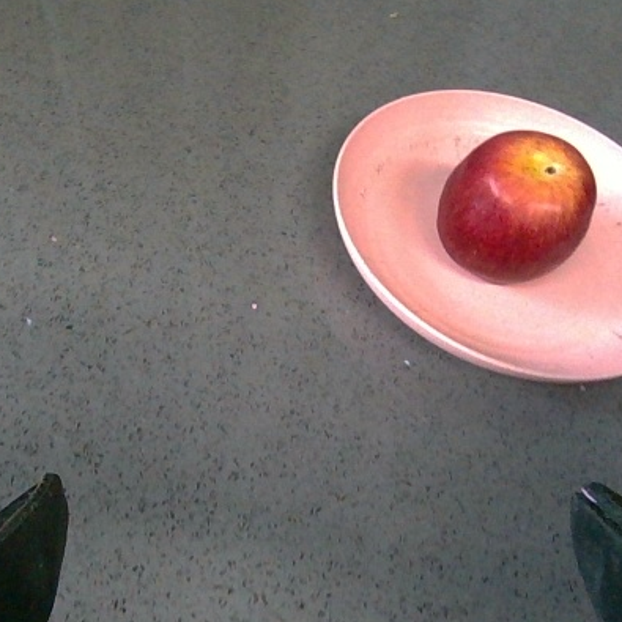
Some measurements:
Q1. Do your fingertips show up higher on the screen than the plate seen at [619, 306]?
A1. No.

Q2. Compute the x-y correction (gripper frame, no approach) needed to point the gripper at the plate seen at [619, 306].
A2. Right: 8.1 inches; down: 3.2 inches.

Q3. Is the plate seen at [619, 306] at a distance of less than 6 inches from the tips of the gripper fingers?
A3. No.

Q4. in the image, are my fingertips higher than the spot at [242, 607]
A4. Yes.

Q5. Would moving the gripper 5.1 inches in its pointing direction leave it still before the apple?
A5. Yes.

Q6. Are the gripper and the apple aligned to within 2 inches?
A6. No.

